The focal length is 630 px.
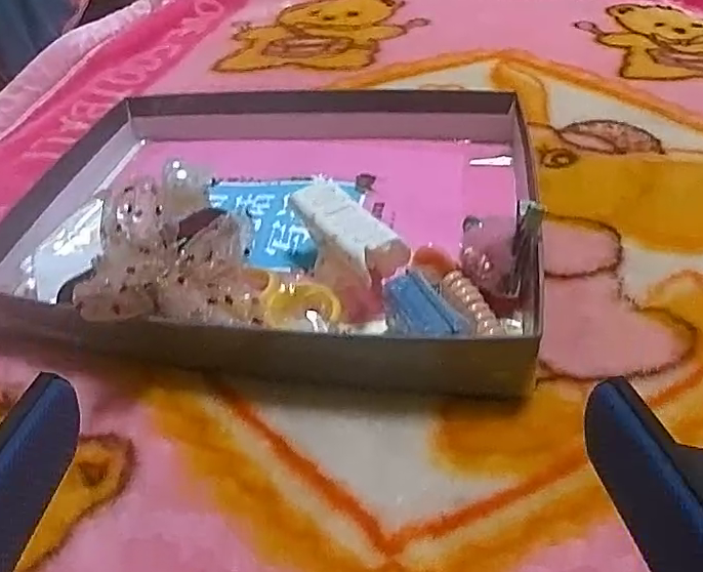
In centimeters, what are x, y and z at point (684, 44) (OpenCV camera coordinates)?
(33.6, -23.0, 53.1)

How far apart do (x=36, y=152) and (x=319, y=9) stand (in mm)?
345

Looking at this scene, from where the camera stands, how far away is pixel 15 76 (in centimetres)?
54.9

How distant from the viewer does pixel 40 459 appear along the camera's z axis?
0.307 ft

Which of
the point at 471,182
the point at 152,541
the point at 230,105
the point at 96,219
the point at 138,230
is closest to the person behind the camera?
the point at 152,541

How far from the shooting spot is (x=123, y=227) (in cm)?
28.6

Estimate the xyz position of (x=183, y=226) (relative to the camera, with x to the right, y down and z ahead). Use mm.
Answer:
(-85, -29, 310)

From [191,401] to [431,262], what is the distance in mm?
130

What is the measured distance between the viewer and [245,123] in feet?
1.470

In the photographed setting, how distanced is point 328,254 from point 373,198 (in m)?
0.076

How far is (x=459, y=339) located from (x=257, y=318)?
0.091 metres

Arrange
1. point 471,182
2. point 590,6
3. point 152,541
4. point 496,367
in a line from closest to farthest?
point 152,541
point 496,367
point 471,182
point 590,6

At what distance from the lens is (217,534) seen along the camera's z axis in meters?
0.225

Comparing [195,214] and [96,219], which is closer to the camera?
[195,214]

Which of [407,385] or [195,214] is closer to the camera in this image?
[407,385]

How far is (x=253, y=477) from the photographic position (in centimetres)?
24.6

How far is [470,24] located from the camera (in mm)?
592

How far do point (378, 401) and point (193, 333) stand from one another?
85 mm

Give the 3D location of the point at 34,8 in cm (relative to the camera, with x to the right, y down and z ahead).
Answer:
(-33.0, -28.0, 54.6)

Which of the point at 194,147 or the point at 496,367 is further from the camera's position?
the point at 194,147

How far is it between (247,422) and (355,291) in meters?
0.082

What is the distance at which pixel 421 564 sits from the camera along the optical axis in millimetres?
213

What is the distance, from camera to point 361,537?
0.733 ft
